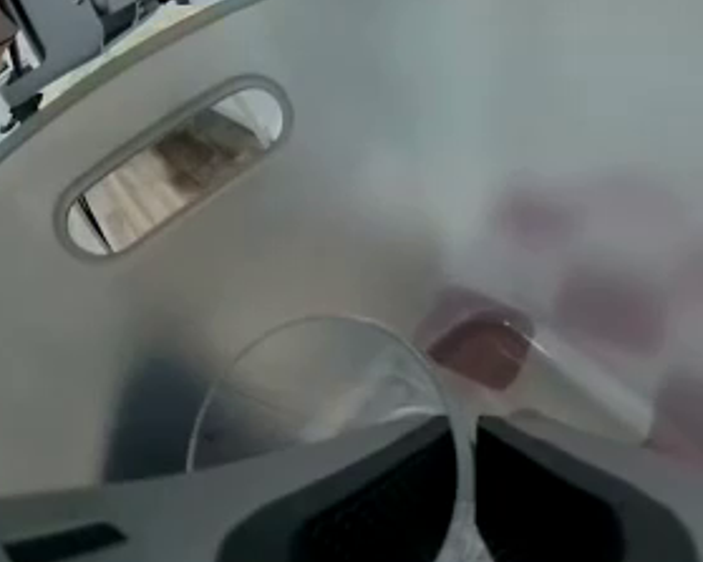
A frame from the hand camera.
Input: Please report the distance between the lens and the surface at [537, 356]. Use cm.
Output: 23.9 centimetres.
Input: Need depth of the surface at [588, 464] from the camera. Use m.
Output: 0.069 metres.
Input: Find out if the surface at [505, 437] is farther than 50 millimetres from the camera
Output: Yes.
